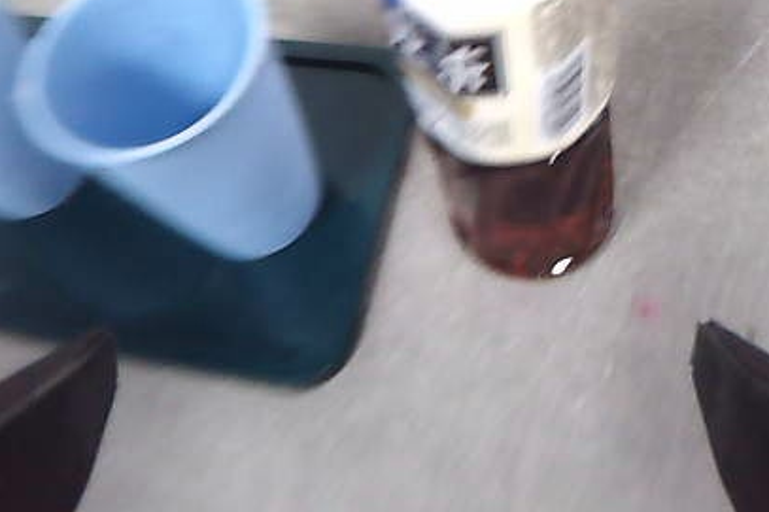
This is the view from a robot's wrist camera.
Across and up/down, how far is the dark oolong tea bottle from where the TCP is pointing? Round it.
0.02 metres to the right and 0.02 metres up

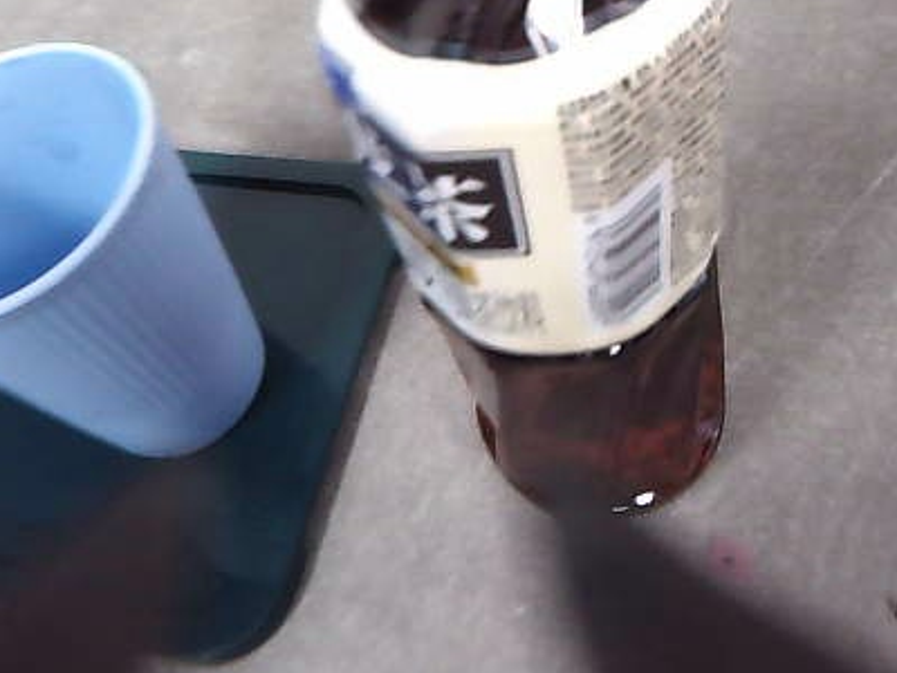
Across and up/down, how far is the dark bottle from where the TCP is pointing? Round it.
0.03 metres to the right and 0.03 metres up

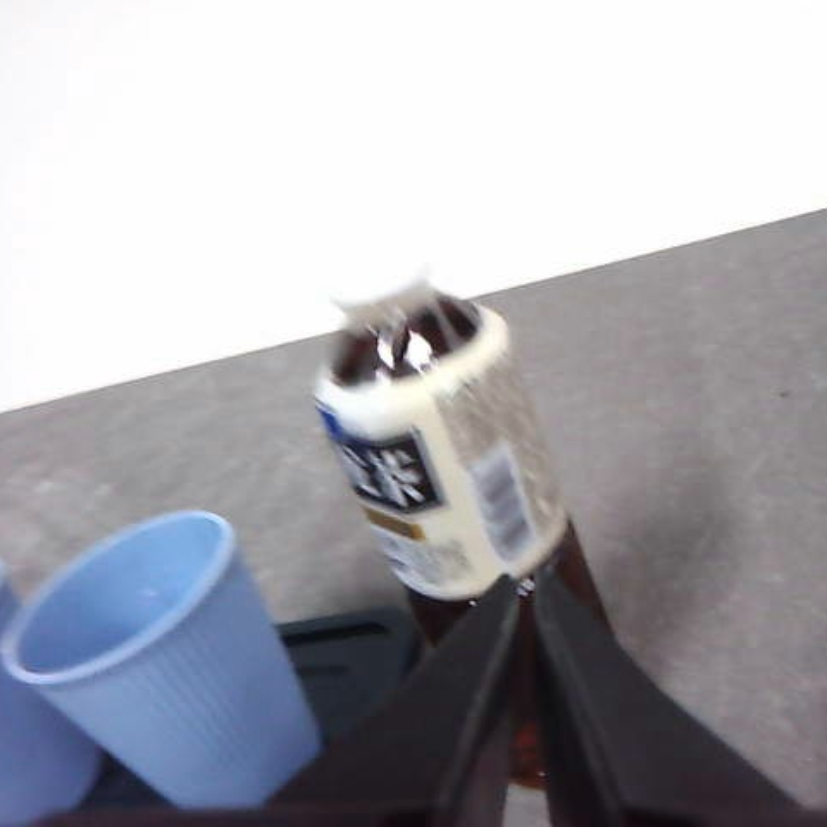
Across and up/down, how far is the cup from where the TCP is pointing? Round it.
0.12 metres to the left and 0.10 metres down

